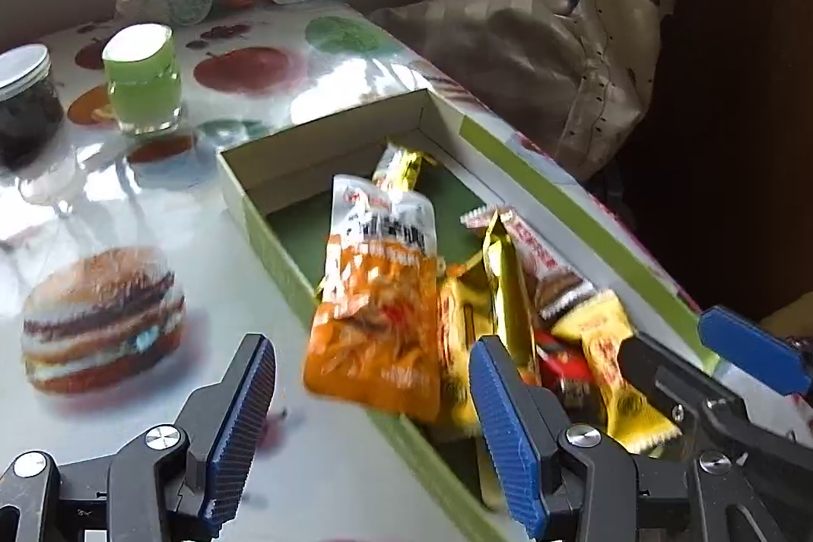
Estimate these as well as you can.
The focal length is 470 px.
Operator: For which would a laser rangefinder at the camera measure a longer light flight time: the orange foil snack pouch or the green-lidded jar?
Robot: the green-lidded jar
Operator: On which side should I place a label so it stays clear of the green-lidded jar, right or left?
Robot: right
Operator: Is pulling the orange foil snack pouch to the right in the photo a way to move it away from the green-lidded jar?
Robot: yes
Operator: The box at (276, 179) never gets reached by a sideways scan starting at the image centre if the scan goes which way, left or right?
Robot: right
